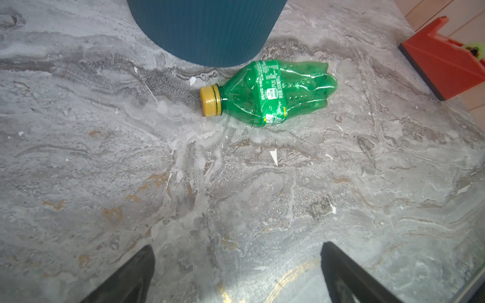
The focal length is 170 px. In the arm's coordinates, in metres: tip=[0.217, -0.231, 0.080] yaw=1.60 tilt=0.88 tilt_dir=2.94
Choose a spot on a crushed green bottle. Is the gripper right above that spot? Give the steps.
Crushed green bottle: at (275, 91)
Going straight down, the gripper lands at: (215, 244)
Offset right in the picture: about 0.054 m
Offset up in the picture: about 0.144 m
Picture right, in the arm's axes = (cos(yaw), sin(yaw)) = (cos(1.60), sin(1.60)) = (-0.029, 1.000)
Picture up, in the arm's axes = (-sin(yaw), cos(yaw)) = (-1.000, -0.029)
Move = offset right * picture right + offset up * picture up = 0.054 * (-0.029, 1.000) + 0.144 * (-1.000, -0.029) = (-0.146, 0.050) m
Goal = tip + move = (0.217, -0.231) + (-0.146, 0.050) = (0.071, -0.181) m
Length of the move = sqrt((-0.146)^2 + 0.050^2) = 0.154 m
Lined up (within 0.02 m)? 0.154 >= 0.02, so no
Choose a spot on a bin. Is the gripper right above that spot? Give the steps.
Bin: at (204, 31)
Going straight down, the gripper lands at: (215, 244)
Offset right in the picture: about -0.027 m
Offset up in the picture: about 0.191 m
Picture right, in the arm's axes = (cos(yaw), sin(yaw)) = (cos(1.60), sin(1.60)) = (-0.029, 1.000)
Picture up, in the arm's axes = (-sin(yaw), cos(yaw)) = (-1.000, -0.029)
Move = offset right * picture right + offset up * picture up = -0.027 * (-0.029, 1.000) + 0.191 * (-1.000, -0.029) = (-0.190, -0.033) m
Goal = tip + move = (0.217, -0.231) + (-0.190, -0.033) = (0.027, -0.264) m
Length of the move = sqrt((-0.190)^2 + (-0.033)^2) = 0.193 m
Lined up (within 0.02 m)? 0.193 >= 0.02, so no
